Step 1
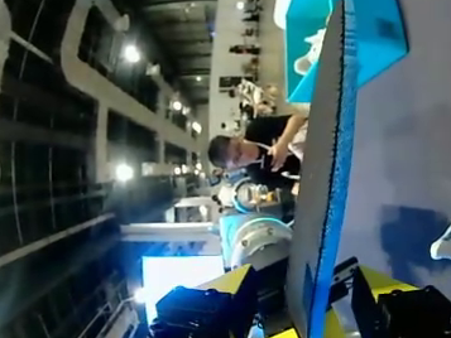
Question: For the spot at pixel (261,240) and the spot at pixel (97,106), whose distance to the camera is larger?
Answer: The spot at pixel (97,106)

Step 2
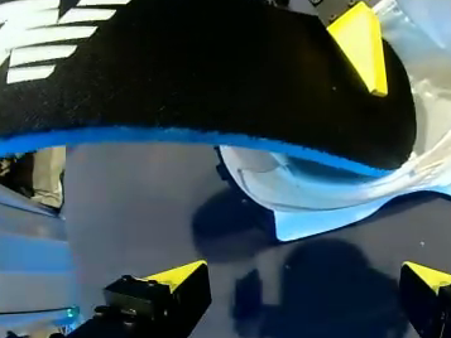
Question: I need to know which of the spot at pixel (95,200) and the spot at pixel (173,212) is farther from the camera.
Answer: The spot at pixel (95,200)

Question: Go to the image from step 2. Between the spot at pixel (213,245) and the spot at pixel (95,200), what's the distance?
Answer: 0.15 m

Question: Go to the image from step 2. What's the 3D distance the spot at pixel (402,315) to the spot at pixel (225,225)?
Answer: 0.16 m

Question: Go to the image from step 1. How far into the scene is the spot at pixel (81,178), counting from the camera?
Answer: 5.52 m

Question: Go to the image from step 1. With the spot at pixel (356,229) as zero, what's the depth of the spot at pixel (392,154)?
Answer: -0.17 m

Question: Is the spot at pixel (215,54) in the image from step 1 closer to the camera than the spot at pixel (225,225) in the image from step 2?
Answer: No

